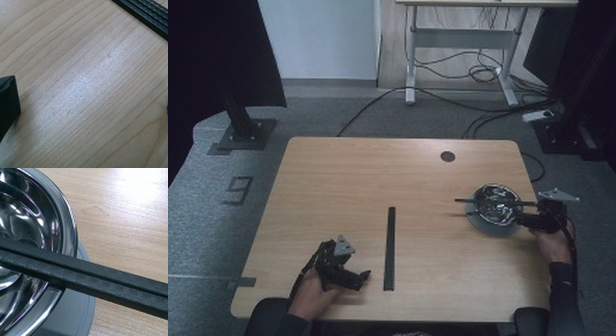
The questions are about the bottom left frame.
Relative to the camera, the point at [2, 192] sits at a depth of 15.1 centimetres.
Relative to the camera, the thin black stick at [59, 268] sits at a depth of 8.7 centimetres.
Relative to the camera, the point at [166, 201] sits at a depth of 21.4 centimetres.
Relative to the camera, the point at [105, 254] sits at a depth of 17.2 centimetres.
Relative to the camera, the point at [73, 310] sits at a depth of 13.9 centimetres.
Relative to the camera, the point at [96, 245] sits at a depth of 17.6 centimetres.
